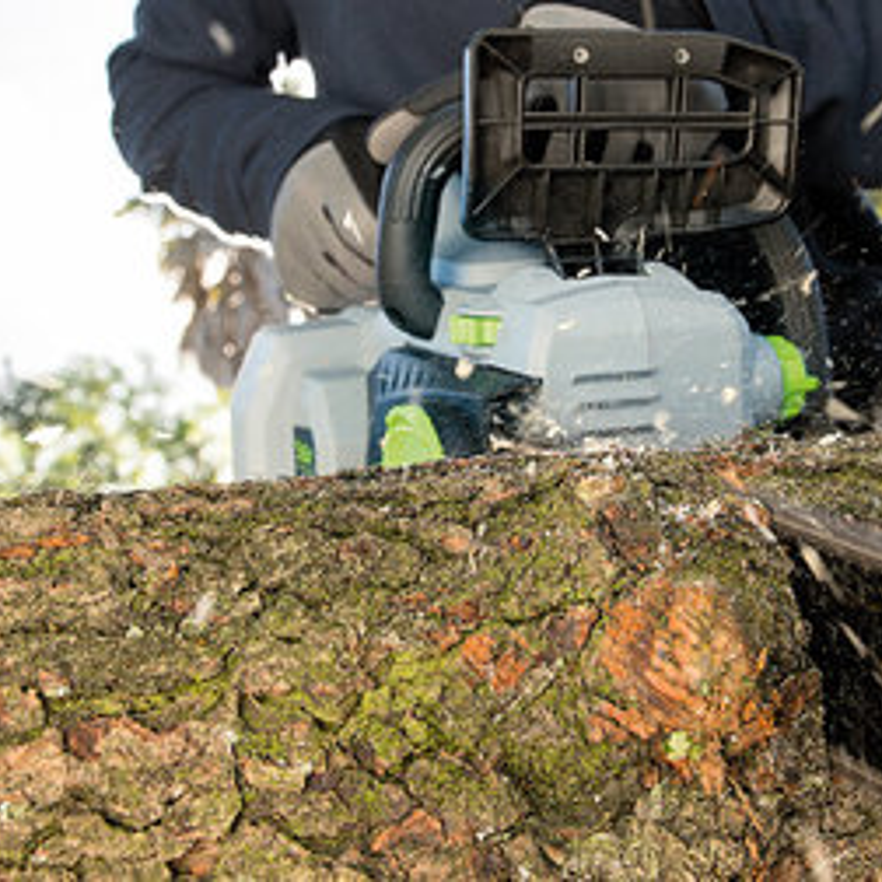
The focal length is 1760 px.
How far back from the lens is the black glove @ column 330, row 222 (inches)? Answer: Approximately 32.2 inches.
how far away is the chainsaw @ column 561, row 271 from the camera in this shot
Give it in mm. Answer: Close to 726 millimetres.
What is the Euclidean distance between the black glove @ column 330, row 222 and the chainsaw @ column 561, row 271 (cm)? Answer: approx 14.5 centimetres
